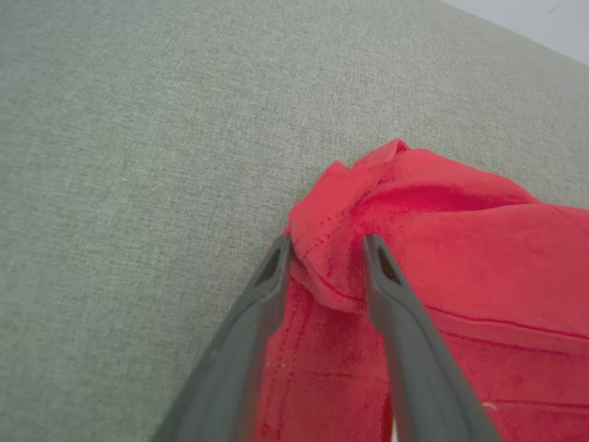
If you measured straight from pixel (243,99) to pixel (577,273) with a ruler, what would you get in metres? Round it. Tell me briefly. Answer: Best guess: 0.18 m.
So is pixel (243,99) further from the camera than 0.09 m, would you say? Write 1 for yes and 0 for no. Answer: 1
Depth-wise, pixel (82,89) or pixel (117,215): which comes first? Tell me briefly. Answer: Going with pixel (117,215).
